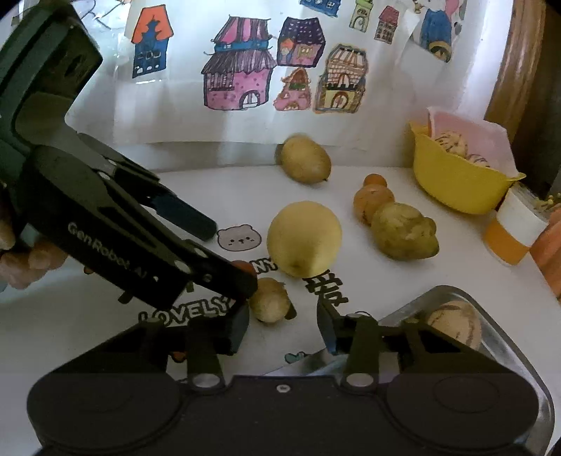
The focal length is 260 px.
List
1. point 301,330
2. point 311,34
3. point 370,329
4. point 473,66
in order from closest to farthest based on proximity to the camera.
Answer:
point 370,329 → point 301,330 → point 311,34 → point 473,66

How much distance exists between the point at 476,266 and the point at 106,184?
1.201ft

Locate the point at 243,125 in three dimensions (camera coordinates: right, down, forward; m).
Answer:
(-0.047, -0.134, 0.278)

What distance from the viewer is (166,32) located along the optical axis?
0.576 ft

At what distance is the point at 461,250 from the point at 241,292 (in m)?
0.29

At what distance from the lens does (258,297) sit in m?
0.16

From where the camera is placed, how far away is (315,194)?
1.001 ft

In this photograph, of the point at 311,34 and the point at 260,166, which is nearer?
the point at 311,34

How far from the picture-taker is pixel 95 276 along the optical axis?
161 millimetres

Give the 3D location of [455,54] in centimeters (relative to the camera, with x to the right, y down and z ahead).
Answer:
(31.7, -34.8, 30.9)

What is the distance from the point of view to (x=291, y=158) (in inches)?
11.78

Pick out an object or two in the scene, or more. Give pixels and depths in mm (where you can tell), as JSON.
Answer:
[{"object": "pale striped fruit", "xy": [456, 323], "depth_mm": 146}, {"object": "red fruit", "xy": [244, 267]}, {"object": "metal tray", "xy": [438, 291], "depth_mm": 203}, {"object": "large round yellow fruit", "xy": [304, 239], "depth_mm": 175}]

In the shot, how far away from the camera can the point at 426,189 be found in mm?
367

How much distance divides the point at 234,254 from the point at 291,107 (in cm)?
19.1

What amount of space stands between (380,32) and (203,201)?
322 millimetres

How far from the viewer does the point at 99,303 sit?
0.15 metres

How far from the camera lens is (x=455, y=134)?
0.934 ft

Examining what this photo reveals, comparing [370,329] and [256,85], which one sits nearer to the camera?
[370,329]
